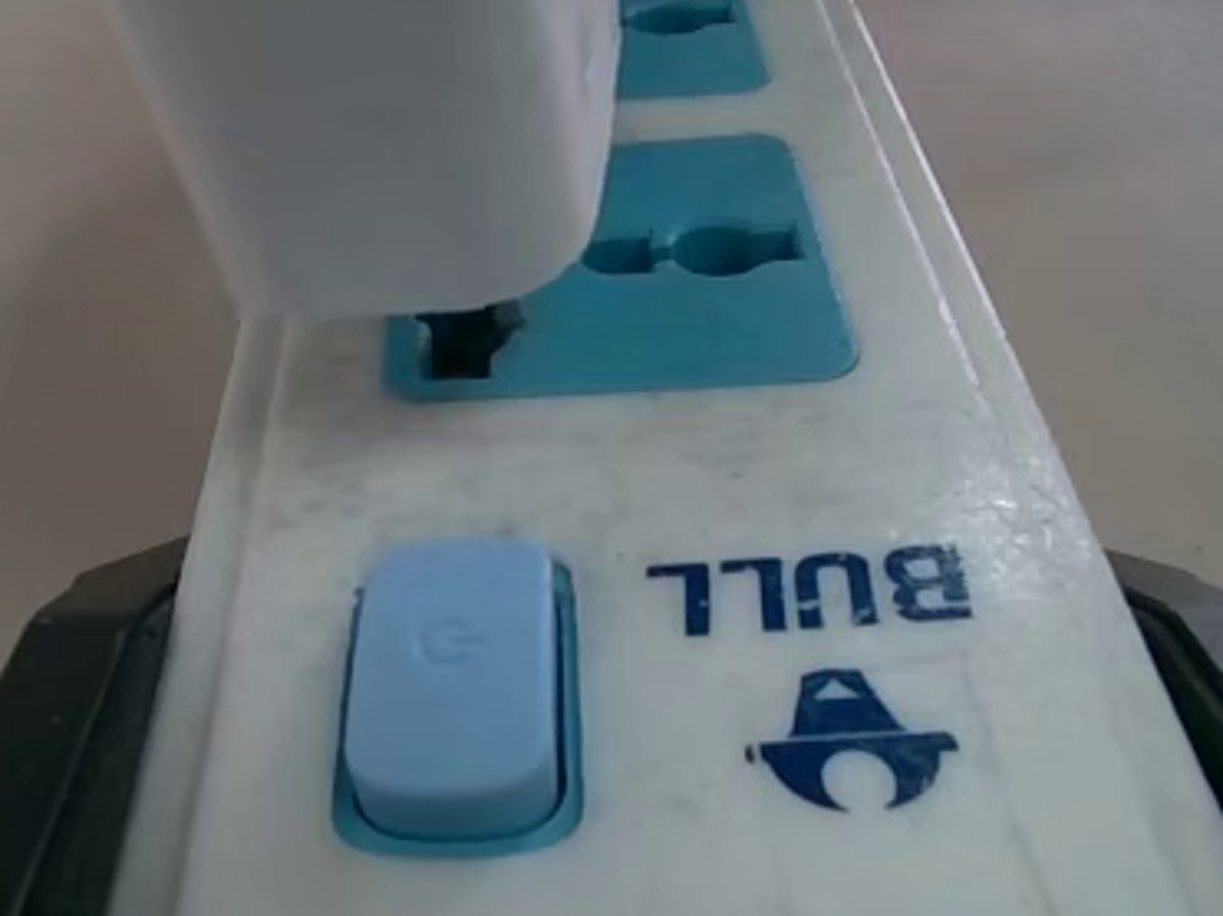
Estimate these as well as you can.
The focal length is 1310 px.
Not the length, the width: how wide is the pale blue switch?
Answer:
1.1 centimeters
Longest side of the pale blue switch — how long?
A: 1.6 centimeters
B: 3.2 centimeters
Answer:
A
